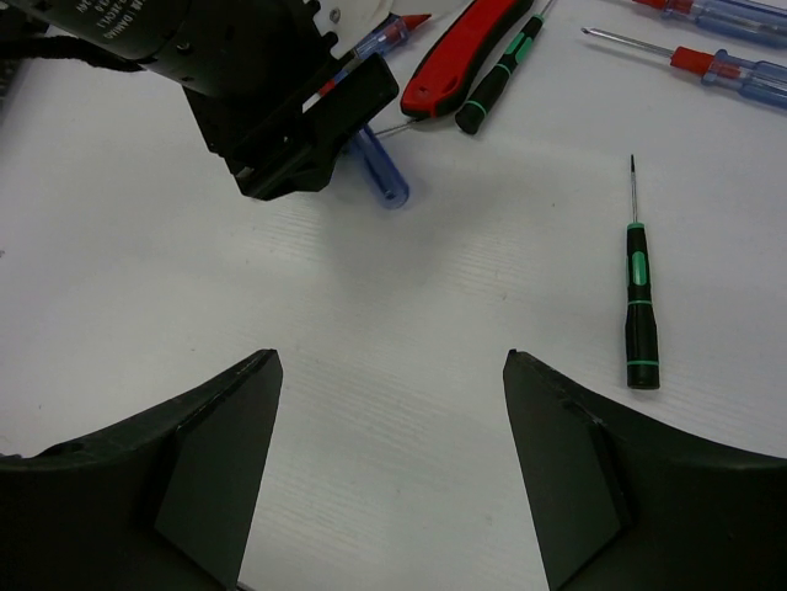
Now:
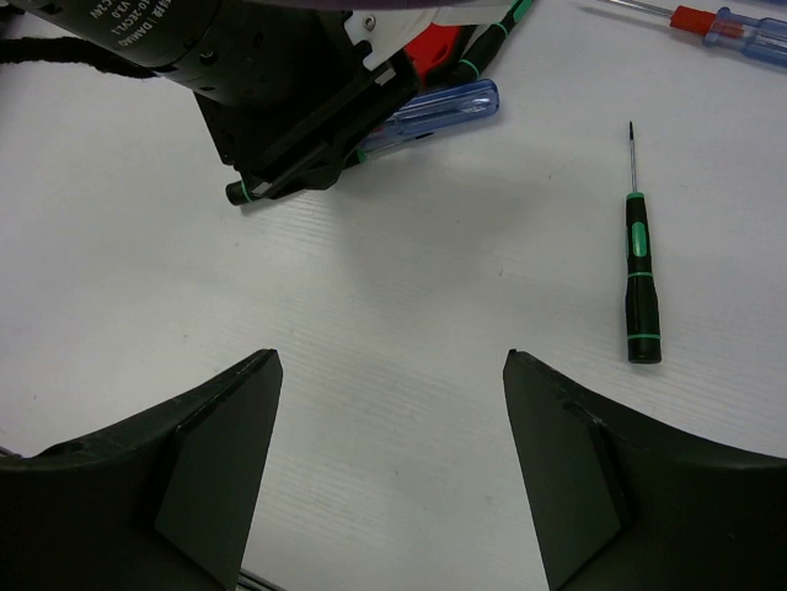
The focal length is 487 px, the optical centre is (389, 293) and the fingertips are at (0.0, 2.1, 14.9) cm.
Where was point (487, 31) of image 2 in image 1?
[491, 72]
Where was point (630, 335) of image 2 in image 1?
[629, 361]
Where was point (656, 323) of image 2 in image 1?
[654, 350]
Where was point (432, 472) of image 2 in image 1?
[433, 491]
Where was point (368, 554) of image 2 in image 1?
[368, 572]
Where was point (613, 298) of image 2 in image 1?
[613, 324]
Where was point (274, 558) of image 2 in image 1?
[274, 573]
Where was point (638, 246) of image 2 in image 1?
[638, 275]
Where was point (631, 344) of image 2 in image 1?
[630, 370]
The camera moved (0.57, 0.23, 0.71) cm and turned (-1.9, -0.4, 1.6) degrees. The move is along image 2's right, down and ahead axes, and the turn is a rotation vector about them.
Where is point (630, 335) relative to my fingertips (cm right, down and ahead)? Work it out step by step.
In image 1: (629, 361)
Lens distortion: small
Corrected for the turn = (629, 361) rotated by (1.9, 0.4, -1.6) degrees = (634, 338)
Shift in x = 634 - 630 = 4 px, too small to triangulate
Depth by eye ≈ 26.0 cm
Right of the camera = (x - centre x) × depth / focal length = (630 - 389) × 26.0 / 487 = 12.9 cm
Down from the camera = (y - centre y) × depth / focal length = (335 - 293) × 26.0 / 487 = 2.2 cm
From the fingertips = (right, down, depth) - fingertips = (12.9, 2.2, 26.0) - (0.0, 2.1, 14.9) = (12.9, 0.1, 11.1) cm
Is that point where the fingertips would close? no
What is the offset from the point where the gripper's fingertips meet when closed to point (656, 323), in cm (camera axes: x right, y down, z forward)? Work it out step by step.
In image 1: (654, 350)
Lens distortion: small
Corrected for the turn = (654, 350) rotated by (1.9, 0.4, -1.6) degrees = (659, 326)
Shift in x = 659 - 656 = 3 px, too small to triangulate
Depth by eye ≈ 25.6 cm
Right of the camera ≈ 14.2 cm
Down from the camera ≈ 1.6 cm
From the fingertips = (right, down, depth) - fingertips = (14.2, 1.6, 25.6) - (0.0, 2.1, 14.9) = (14.2, -0.5, 10.7) cm
Is that point where the fingertips would close? no
